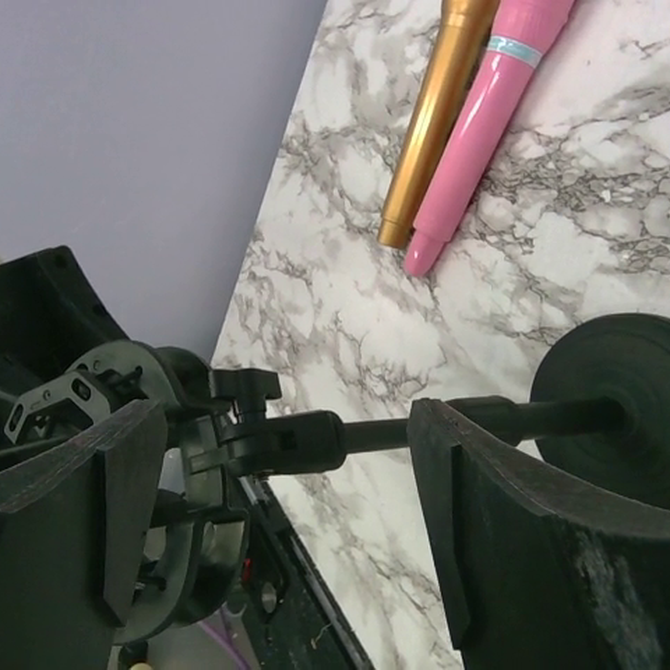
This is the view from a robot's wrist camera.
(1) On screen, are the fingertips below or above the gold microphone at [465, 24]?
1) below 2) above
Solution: 1
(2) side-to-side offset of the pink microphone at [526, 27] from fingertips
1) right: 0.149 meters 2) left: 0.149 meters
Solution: 1
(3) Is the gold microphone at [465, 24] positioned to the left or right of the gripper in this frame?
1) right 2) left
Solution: 1
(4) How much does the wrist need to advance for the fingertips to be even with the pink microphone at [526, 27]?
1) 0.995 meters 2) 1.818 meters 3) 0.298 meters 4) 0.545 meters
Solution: 3
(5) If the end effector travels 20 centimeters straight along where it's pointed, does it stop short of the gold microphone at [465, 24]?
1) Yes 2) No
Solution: 1
